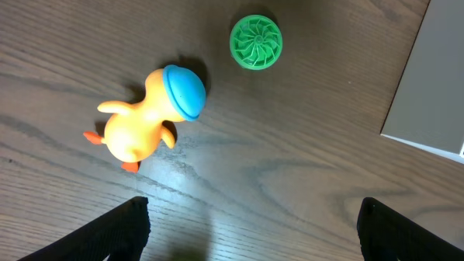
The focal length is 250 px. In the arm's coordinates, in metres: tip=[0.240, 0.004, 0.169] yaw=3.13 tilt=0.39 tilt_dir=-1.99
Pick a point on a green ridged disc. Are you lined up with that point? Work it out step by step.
Green ridged disc: at (256, 40)
Where the gripper would land: (221, 136)
Gap right in the picture ≈ 0.031 m
Gap up in the picture ≈ 0.096 m
Picture right, in the arm's axes = (cos(yaw), sin(yaw)) = (cos(3.13), sin(3.13)) = (-1.000, 0.012)
Picture up, in the arm's axes = (-sin(yaw), cos(yaw)) = (-0.012, -1.000)
Move = gap right * picture right + gap up * picture up = 0.031 * (-1.000, 0.012) + 0.096 * (-0.012, -1.000) = (-0.032, -0.096) m
Goal = tip + move = (0.240, 0.004) + (-0.032, -0.096) = (0.208, -0.092) m
Length of the move = sqrt((-0.032)^2 + (-0.096)^2) = 0.101 m
Lined up (within 0.02 m)? 0.101 >= 0.02, so no
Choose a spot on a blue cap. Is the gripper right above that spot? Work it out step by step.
Blue cap: at (185, 92)
Where the gripper would land: (221, 136)
Gap right in the picture ≈ -0.035 m
Gap up in the picture ≈ 0.046 m
Picture right, in the arm's axes = (cos(yaw), sin(yaw)) = (cos(3.13), sin(3.13)) = (-1.000, 0.012)
Picture up, in the arm's axes = (-sin(yaw), cos(yaw)) = (-0.012, -1.000)
Move = gap right * picture right + gap up * picture up = -0.035 * (-1.000, 0.012) + 0.046 * (-0.012, -1.000) = (0.034, -0.046) m
Goal = tip + move = (0.240, 0.004) + (0.034, -0.046) = (0.274, -0.042) m
Length of the move = sqrt(0.034^2 + (-0.046)^2) = 0.057 m
Lined up (within 0.02 m)? 0.057 >= 0.02, so no
